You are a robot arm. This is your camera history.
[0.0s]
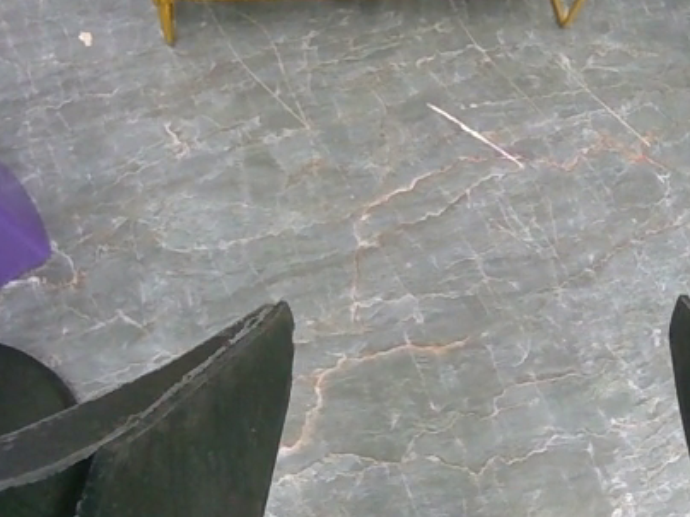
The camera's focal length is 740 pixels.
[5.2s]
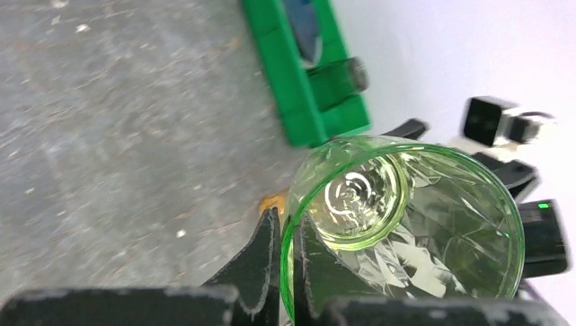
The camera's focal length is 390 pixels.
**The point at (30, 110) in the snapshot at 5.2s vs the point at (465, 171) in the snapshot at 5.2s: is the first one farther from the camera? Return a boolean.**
True

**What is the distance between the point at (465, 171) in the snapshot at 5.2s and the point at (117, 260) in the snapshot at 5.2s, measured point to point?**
27.0 centimetres.

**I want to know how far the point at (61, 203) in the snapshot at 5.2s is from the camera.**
28.5 centimetres.

